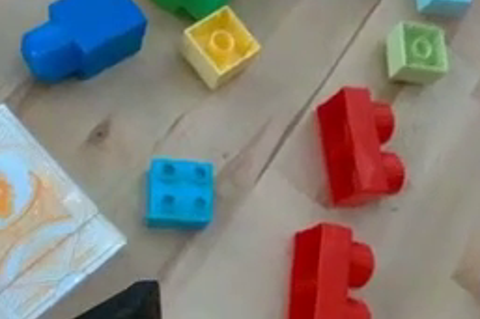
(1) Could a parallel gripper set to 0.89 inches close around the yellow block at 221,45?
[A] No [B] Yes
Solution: [A] No
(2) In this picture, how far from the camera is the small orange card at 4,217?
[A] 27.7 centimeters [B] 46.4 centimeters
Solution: [A] 27.7 centimeters
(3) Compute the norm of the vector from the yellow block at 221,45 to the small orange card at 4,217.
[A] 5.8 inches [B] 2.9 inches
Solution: [A] 5.8 inches
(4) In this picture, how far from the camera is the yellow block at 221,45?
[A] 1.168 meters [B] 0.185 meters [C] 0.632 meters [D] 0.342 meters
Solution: [D] 0.342 meters
